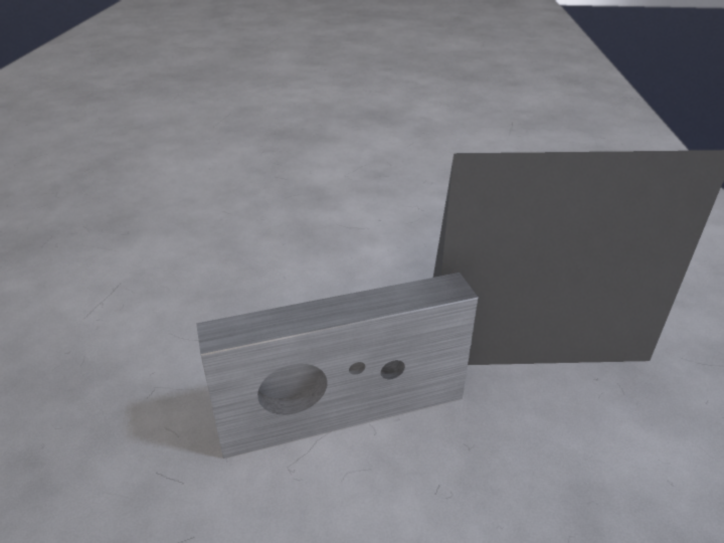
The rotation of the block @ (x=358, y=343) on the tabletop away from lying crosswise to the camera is 18 deg.
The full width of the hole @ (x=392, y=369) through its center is 0.5 inches.
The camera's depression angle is 36 deg.
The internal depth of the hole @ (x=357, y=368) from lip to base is 0.2 inches.
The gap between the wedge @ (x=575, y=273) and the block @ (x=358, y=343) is 0.2 inches.
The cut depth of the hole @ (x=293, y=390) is 0.4 inches.
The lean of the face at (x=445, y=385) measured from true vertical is 0 deg.
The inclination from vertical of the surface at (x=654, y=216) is 0 deg.
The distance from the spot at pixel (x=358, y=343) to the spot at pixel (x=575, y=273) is 4.7 inches.
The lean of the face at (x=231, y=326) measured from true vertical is 90 deg.
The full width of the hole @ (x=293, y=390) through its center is 1.3 inches.
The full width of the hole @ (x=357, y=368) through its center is 0.3 inches.
